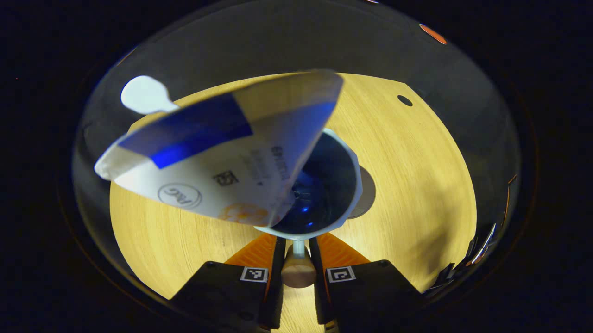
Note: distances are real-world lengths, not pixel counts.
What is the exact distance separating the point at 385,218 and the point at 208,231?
37.9cm

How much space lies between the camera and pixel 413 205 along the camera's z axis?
276 millimetres

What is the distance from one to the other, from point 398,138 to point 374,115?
108 millimetres

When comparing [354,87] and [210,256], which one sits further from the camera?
[354,87]

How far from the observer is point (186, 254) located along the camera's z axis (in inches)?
8.44

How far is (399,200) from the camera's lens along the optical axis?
0.922ft

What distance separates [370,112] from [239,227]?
0.493 meters

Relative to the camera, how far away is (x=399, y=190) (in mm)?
290

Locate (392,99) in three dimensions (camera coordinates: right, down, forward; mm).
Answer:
(362, -300, 408)

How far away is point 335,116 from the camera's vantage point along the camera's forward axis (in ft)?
1.222

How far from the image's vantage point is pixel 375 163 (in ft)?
1.040

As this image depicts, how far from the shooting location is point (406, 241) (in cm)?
24.1

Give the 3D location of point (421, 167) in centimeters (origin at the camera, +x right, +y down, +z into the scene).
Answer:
(36.1, -0.8, 31.5)

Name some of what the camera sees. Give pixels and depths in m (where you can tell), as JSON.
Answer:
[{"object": "wooden desktop", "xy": [417, 185], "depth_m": 0.294}, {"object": "dark round coaster", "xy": [367, 194], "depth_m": 0.283}, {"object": "saucepan", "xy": [299, 270]}]

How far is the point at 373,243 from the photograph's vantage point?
0.791ft

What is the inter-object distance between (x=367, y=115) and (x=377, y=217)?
32.0cm

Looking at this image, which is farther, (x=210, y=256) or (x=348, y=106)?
(x=348, y=106)
